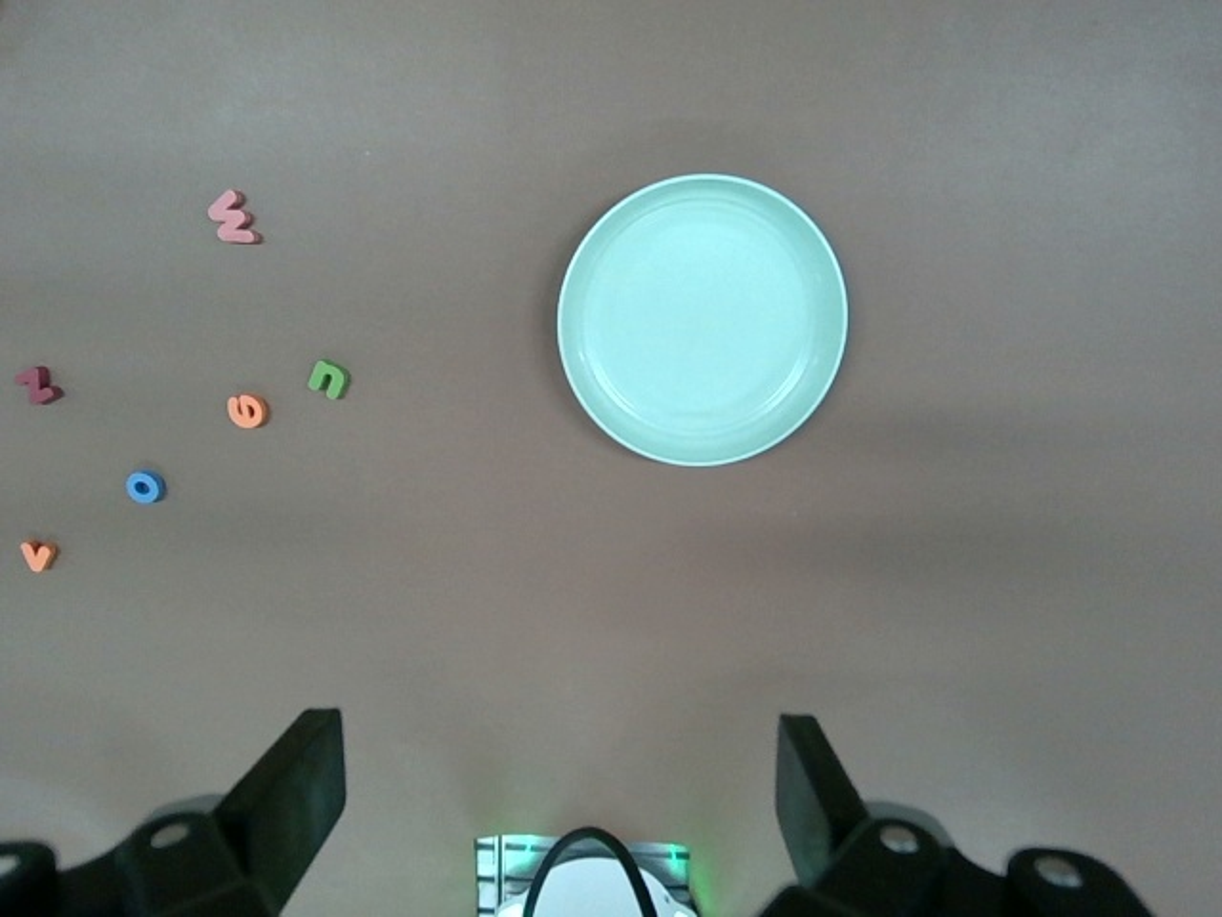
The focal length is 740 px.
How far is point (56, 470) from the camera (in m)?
0.575
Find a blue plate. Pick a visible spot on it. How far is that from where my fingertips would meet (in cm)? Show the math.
Where the fingertips would meet: pixel (567, 730), depth: about 16.4 cm
Blue plate: pixel (701, 319), depth: about 52.7 cm
Forward = object depth - fingertip depth = 52.7 - 16.4 = 36.3 cm
Right of the fingertips: about 7.2 cm
Down from the fingertips: about -16.0 cm
Straight-line distance = sqrt(forward^2 + right^2 + down^2) = sqrt(36.3^2 + 7.2^2 + (-16.0)^2) = 40.3 cm
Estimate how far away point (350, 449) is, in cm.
56.5
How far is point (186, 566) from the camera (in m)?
0.599
